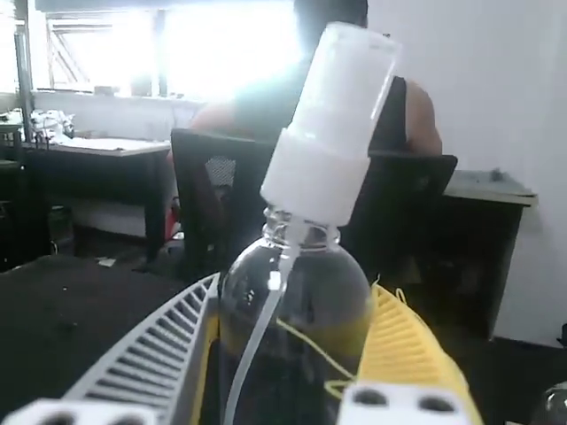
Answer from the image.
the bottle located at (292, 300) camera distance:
4.0 inches
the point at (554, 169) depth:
52.3 inches
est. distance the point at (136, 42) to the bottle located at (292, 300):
101.5 inches
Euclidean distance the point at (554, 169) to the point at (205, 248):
48.0 inches
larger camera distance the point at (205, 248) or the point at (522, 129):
the point at (522, 129)
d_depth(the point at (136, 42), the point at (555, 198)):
40.1 inches
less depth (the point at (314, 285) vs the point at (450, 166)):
the point at (314, 285)
